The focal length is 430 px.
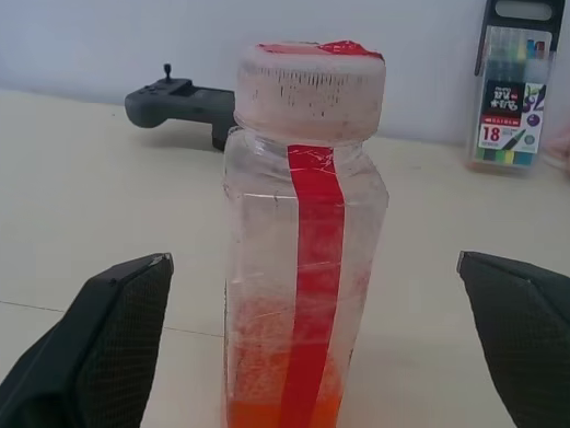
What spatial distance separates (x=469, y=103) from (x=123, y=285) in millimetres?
550

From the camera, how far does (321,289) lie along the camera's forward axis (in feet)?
0.372

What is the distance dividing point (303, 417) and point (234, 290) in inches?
2.05

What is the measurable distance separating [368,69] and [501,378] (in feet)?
0.233

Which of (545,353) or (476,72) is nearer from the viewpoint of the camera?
(545,353)

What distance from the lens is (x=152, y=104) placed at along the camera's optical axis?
1.421ft

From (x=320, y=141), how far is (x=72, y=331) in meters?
0.066

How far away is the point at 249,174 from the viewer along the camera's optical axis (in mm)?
106

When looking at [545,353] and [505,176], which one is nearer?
[545,353]

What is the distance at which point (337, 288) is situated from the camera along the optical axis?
0.114 m

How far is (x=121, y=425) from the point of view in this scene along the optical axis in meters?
0.070

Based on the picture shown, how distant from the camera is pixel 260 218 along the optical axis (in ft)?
0.342

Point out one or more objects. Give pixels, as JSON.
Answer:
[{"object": "slim clear plastic bottle", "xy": [302, 280]}]

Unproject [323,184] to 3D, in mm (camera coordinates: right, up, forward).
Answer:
(9, 7, 102)

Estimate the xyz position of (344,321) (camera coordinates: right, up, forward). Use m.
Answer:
(0.017, -0.030, 0.121)

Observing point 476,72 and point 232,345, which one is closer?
point 232,345

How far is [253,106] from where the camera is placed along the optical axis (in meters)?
0.105

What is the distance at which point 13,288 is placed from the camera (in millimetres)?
252
